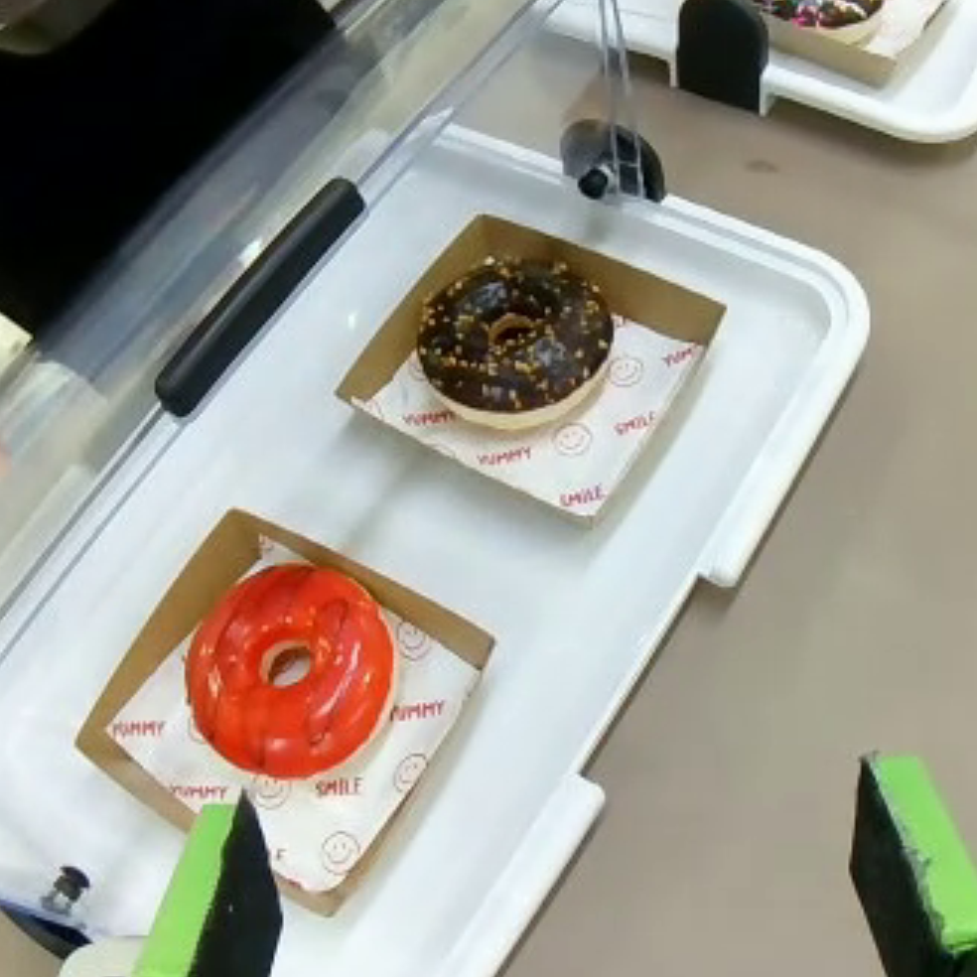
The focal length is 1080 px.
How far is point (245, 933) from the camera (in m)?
0.122
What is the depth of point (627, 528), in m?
0.472
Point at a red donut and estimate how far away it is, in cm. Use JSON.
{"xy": [293, 728], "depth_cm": 41.2}
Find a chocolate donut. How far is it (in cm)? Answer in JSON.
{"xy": [519, 332], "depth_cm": 50.0}
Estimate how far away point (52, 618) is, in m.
0.498
